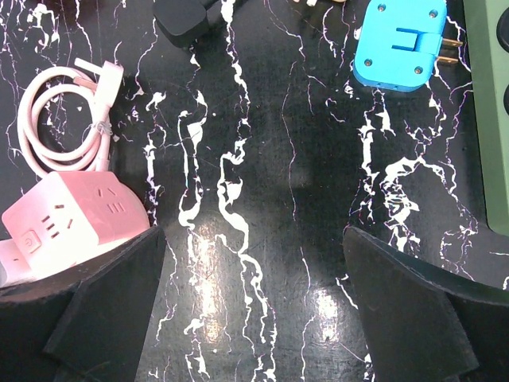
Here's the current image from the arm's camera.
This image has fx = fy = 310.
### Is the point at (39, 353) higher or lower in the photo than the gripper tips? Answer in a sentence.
The point at (39, 353) is lower in the photo.

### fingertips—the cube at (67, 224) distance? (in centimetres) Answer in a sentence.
The cube at (67, 224) is located 13.6 centimetres from the end effector's fingertips.

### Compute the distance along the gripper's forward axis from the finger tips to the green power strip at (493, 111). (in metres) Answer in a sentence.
The remaining forward travel before the fingers are even with the green power strip at (493, 111) is 0.094 metres.

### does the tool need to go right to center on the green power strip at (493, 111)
yes

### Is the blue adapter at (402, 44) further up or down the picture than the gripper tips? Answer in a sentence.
In the picture, the blue adapter at (402, 44) appears further up.

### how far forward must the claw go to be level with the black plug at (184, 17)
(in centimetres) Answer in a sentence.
Counting only the direction the gripper points, the black plug at (184, 17) is ahead of the jaw tips by 17.2 centimetres.

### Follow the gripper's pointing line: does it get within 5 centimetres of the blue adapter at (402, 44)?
no

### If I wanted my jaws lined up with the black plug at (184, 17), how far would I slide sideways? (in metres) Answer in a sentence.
To line the gripper up with the black plug at (184, 17), it needs to move 0.053 metres left.

